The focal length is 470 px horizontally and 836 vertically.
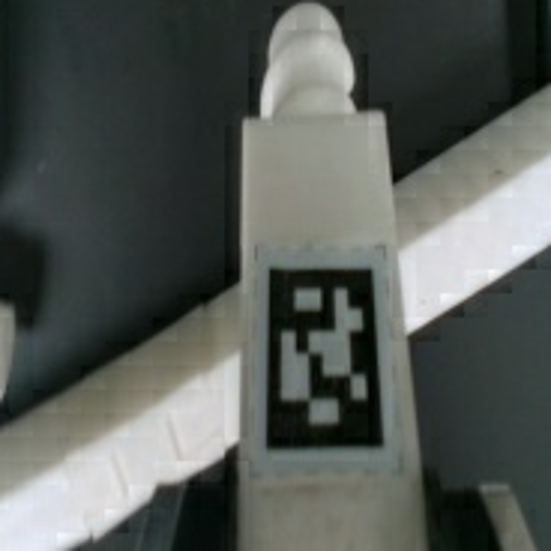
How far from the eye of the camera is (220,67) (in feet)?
0.557

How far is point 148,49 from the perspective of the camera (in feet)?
0.542

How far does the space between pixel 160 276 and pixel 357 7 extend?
94 millimetres

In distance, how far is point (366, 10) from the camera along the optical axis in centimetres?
17.1

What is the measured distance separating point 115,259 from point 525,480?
0.683 ft

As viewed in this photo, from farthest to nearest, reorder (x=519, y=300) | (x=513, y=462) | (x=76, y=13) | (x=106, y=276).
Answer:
(x=513, y=462)
(x=519, y=300)
(x=106, y=276)
(x=76, y=13)

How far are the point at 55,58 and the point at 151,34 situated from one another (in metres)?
0.032

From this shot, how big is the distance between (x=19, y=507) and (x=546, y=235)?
0.634 feet

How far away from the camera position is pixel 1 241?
17.6 cm

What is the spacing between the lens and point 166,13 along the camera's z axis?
0.163m

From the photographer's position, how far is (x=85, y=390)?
0.617 feet

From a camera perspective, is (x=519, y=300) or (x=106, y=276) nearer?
(x=106, y=276)

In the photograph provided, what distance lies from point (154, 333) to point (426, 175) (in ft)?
0.371

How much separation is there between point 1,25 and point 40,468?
0.279 feet

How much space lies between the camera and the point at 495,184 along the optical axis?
16.2 centimetres

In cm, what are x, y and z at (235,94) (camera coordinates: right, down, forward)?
(-1.5, -3.7, 17.3)

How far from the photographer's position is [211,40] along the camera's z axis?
0.167 metres

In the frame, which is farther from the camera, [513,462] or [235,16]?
[513,462]

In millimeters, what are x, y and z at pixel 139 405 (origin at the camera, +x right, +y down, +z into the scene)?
(-48, 26, 170)

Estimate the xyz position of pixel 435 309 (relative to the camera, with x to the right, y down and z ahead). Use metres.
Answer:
(0.058, 0.007, 0.169)

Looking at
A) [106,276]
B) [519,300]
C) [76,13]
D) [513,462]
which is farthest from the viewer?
[513,462]

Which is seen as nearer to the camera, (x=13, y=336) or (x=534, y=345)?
(x=13, y=336)

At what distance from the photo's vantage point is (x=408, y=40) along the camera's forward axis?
0.575 ft
